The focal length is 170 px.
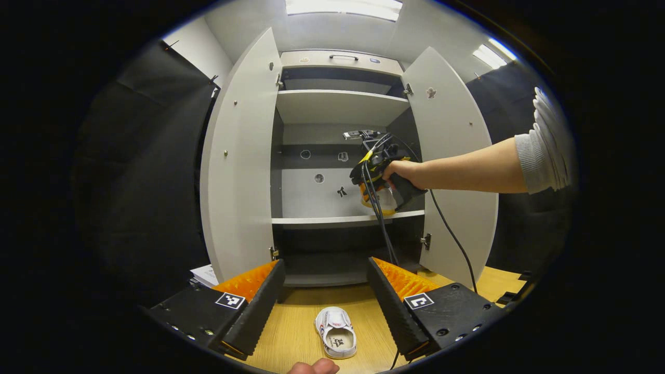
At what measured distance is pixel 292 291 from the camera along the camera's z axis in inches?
18.19

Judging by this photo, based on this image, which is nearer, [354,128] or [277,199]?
[277,199]

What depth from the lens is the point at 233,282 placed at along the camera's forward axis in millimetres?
86

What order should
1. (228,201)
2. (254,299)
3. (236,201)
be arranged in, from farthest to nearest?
1. (236,201)
2. (228,201)
3. (254,299)

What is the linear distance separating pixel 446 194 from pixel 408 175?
0.165m

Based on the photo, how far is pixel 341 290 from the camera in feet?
1.550

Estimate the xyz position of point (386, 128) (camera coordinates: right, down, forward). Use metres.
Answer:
(0.255, -0.317, 0.690)

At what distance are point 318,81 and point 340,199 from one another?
0.577m

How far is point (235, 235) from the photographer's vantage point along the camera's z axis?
0.205 metres

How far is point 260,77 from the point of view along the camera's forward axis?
0.870 feet

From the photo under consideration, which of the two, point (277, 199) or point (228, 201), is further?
point (277, 199)

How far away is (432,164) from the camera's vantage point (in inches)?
9.07

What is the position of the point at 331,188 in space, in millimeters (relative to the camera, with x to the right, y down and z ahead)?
(-1, 2, 676)

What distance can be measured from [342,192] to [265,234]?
40.1cm

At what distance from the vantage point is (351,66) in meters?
0.455

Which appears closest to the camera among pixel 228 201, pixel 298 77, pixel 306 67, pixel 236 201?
pixel 228 201

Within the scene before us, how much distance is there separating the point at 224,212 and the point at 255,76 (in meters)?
0.305

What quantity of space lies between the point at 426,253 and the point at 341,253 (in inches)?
12.27

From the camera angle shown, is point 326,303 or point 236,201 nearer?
point 236,201

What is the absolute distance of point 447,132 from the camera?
0.319 metres

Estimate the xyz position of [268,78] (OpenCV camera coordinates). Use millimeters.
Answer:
(-168, -331, 319)

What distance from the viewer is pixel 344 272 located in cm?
42.4

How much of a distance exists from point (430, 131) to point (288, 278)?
2.038 ft
